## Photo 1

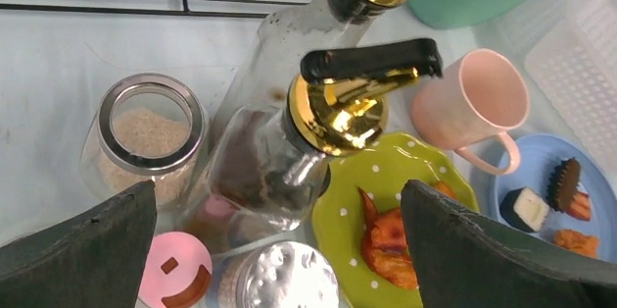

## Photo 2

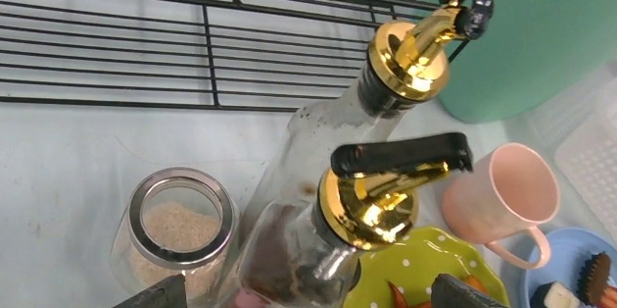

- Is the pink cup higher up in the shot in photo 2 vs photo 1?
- No
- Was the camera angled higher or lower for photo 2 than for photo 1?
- Higher
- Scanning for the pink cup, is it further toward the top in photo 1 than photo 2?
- Yes
